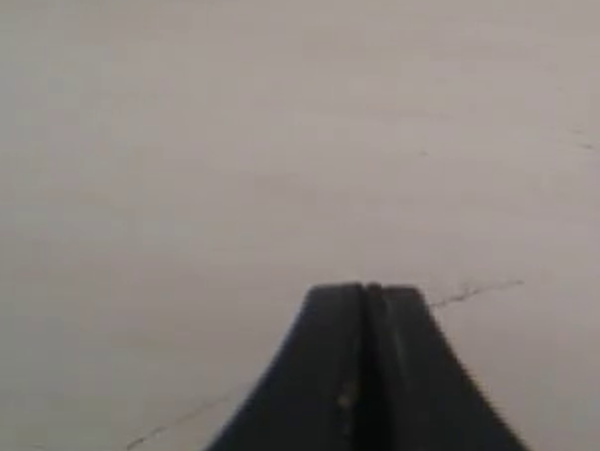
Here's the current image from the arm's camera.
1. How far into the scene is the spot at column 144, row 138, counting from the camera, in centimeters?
48.5
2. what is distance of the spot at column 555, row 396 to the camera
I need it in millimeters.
355
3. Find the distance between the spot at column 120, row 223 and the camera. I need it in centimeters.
43.3
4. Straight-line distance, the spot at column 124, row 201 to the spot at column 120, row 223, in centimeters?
1.6
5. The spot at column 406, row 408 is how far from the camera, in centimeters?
8.9
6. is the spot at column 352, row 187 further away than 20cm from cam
Yes.
